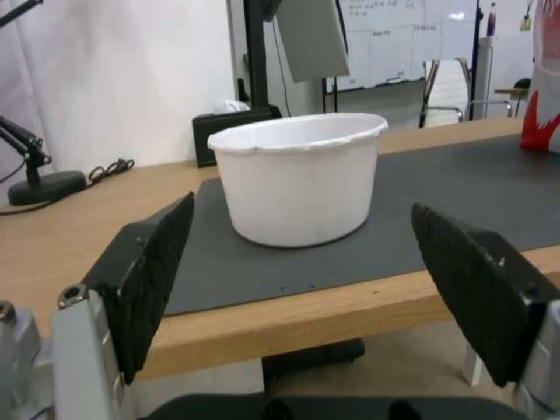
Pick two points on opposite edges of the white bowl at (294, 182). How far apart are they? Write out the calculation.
True span ≈ 17.8 cm
Endpoints: (224, 190), (374, 173)
Span in pixels = √((374 - 224)² + (190 - 173)²) = 151 px
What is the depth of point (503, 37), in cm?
294.7
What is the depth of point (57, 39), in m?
0.74
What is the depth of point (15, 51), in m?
0.71
